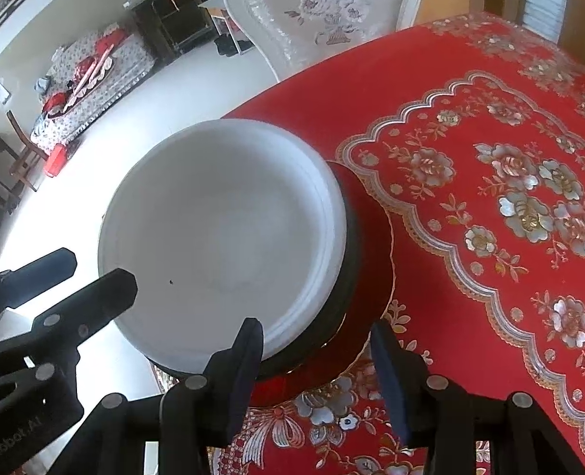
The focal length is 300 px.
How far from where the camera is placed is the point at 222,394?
7.4 centimetres

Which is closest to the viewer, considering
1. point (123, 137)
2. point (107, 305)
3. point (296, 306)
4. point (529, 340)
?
point (107, 305)

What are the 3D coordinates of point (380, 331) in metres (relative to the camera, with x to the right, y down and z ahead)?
(0.033, 0.035, 0.104)

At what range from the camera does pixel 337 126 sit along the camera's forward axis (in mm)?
308

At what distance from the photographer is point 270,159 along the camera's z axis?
181mm

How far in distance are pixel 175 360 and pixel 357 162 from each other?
23.3cm

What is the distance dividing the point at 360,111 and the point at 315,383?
0.28 m

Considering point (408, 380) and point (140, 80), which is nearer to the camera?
point (408, 380)

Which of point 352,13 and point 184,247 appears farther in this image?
point 352,13

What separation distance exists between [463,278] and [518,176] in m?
0.13

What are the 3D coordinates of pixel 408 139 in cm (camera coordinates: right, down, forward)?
(11.6, -10.1, 27.5)

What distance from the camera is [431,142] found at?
0.27 m

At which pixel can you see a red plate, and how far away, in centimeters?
(368, 308), 16.6 centimeters

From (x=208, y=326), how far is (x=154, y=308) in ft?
0.12

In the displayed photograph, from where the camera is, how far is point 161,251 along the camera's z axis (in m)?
0.19

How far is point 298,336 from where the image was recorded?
0.479 ft

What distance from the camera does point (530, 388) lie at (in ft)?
0.47

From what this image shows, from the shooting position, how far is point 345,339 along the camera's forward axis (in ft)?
0.53
